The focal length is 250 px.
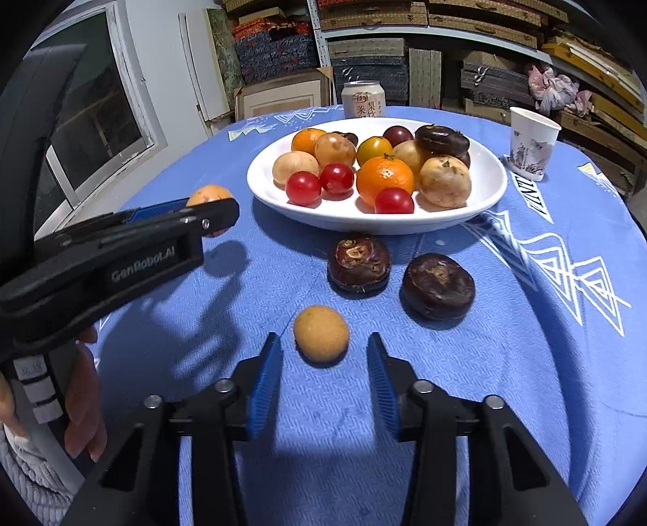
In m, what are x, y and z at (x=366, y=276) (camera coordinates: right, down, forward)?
(0.024, 0.000, 0.141)

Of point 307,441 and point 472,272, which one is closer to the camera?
point 307,441

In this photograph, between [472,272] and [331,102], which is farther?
[331,102]

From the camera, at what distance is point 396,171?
6.56 inches

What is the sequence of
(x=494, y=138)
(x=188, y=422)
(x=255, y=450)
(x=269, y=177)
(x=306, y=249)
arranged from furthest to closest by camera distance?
1. (x=494, y=138)
2. (x=269, y=177)
3. (x=306, y=249)
4. (x=255, y=450)
5. (x=188, y=422)

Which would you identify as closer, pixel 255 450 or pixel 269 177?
pixel 255 450

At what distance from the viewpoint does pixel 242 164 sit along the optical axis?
1.094 feet

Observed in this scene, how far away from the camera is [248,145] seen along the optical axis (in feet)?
1.306

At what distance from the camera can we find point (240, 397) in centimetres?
7.2

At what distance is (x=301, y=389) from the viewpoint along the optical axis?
12.0 cm

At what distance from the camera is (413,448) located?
0.298 ft

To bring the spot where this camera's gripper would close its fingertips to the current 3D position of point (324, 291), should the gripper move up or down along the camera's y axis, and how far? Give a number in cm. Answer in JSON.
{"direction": "up", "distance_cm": 2.7}

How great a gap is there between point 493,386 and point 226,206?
7.10 inches

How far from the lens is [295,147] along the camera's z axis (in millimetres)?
252

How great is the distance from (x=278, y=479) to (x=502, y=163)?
1.307 ft

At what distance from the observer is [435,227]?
0.484 feet

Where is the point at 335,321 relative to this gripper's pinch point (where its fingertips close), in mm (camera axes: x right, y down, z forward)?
(4, -15, -9)

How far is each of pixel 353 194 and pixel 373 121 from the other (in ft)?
0.571

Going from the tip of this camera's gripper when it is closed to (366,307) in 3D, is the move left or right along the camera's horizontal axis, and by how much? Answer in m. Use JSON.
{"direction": "right", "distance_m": 0.023}

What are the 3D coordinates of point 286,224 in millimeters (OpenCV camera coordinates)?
(-34, -45, 211)

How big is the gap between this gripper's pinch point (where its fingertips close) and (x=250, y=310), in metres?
0.060

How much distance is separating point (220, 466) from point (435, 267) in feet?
0.445

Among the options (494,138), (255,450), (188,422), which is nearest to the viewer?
(188,422)

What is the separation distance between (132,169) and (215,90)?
697 millimetres

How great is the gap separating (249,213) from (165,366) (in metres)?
0.162

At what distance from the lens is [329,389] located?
119 millimetres

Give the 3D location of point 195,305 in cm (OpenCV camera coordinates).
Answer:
(-9.8, 2.2, 16.9)
